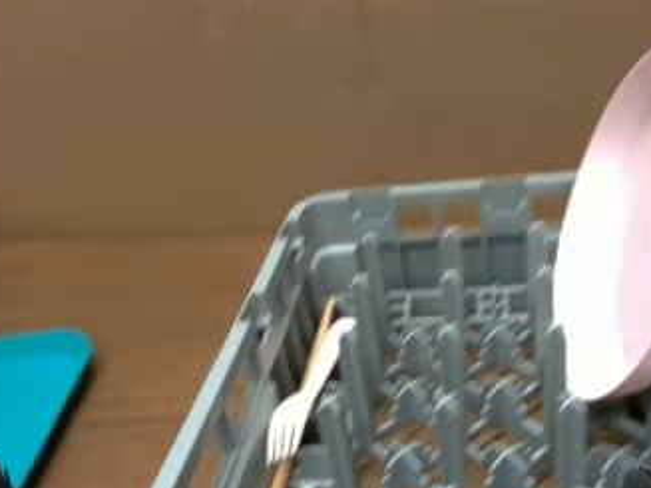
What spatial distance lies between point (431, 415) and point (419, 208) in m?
0.160

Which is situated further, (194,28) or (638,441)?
(194,28)

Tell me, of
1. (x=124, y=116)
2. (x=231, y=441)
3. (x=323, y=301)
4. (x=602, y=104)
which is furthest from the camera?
(x=124, y=116)

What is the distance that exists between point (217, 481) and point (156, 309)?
31.1 centimetres

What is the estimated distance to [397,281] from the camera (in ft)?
1.628

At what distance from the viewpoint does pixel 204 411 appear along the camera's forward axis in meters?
0.287

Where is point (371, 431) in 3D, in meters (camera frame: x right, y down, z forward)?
(0.026, 0.107, 0.367)

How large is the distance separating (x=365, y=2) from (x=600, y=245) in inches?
11.59

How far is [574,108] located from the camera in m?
0.555

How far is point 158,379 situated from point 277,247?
0.154 m

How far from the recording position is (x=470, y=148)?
59.3 cm

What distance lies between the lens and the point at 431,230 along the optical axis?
486 millimetres

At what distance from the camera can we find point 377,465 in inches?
14.69

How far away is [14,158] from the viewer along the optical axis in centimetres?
73.4

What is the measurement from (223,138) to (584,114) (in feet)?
1.107

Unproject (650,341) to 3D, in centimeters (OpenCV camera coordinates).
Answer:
(13.5, 4.1, 26.9)

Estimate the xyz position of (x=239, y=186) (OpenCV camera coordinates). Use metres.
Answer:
(-0.089, -0.060, 0.674)

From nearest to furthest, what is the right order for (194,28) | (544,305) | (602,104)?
1. (544,305)
2. (602,104)
3. (194,28)

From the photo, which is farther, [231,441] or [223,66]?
[223,66]

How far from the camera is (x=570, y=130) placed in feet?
1.850

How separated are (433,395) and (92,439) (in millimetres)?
234

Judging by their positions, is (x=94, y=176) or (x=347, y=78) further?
(x=94, y=176)

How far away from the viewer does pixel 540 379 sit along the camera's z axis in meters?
0.398
